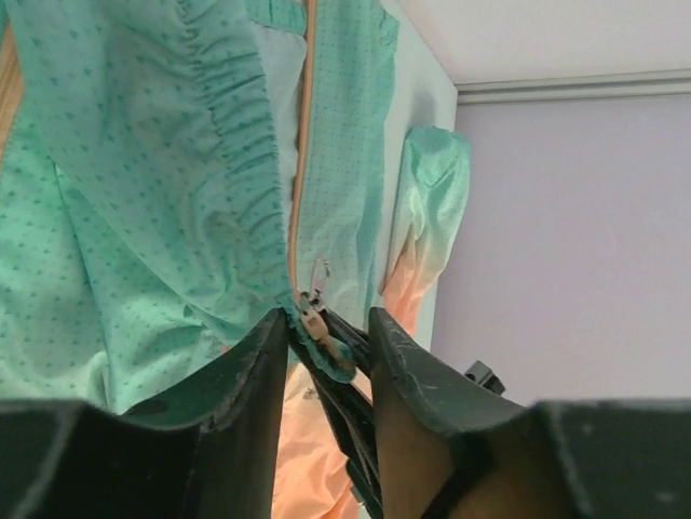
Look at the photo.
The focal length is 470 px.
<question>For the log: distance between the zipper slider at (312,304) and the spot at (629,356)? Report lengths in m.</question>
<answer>0.723 m</answer>
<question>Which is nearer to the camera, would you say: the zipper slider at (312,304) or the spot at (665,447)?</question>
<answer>the spot at (665,447)</answer>
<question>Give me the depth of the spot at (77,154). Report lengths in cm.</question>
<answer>16.5 cm</answer>
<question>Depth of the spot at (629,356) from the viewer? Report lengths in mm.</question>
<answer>711 mm</answer>
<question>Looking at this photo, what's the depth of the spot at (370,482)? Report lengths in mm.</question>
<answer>170 mm</answer>
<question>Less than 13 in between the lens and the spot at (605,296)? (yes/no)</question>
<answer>no</answer>
